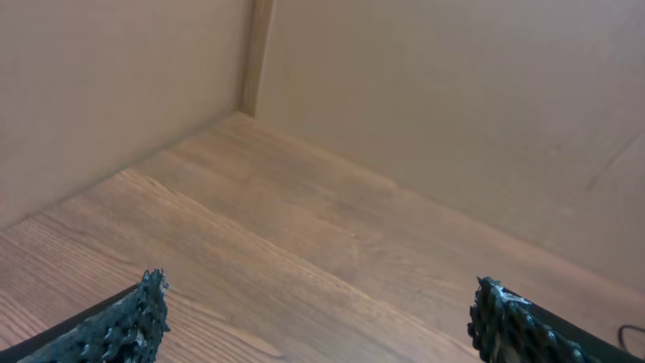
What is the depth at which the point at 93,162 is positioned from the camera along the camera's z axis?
59.4 centimetres

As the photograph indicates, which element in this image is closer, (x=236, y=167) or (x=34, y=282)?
(x=34, y=282)

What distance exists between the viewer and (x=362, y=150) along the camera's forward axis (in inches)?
33.96

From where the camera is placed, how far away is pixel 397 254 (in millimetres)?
656

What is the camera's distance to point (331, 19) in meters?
0.743

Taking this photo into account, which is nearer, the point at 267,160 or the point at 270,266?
the point at 270,266

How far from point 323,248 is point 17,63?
52.6 centimetres

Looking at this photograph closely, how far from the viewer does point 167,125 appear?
2.415ft

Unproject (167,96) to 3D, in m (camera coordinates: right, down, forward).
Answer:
(-0.334, -0.185, 0.700)

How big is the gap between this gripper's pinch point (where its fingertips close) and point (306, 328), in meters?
0.433

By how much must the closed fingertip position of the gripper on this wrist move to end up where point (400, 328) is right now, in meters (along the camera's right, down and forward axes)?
(0.125, 0.201, 0.430)

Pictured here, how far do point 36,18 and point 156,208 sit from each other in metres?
0.321

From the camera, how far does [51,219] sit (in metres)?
0.527

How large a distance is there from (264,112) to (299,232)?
1.418 ft

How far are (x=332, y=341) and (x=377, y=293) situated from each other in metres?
0.125

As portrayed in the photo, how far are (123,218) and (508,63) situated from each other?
0.780m

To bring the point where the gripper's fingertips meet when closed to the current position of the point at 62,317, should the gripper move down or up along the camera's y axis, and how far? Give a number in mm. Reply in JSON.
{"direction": "down", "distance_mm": 140}

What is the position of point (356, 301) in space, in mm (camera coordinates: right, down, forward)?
(54, 199, 544)

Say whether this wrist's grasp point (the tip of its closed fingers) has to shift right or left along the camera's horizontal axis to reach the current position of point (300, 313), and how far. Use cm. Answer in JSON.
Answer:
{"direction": "left", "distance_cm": 3.4}

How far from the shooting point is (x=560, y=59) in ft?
2.009

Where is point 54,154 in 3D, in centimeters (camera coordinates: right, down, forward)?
(-43.2, -4.4, 52.1)

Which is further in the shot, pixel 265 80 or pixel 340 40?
pixel 265 80

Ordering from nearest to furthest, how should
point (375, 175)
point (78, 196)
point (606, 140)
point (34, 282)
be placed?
point (34, 282)
point (78, 196)
point (606, 140)
point (375, 175)

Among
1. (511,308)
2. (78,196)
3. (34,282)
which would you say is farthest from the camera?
(78,196)

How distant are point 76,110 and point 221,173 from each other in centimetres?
28.0

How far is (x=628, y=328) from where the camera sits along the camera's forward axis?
2.122 ft

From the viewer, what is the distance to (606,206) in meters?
0.698
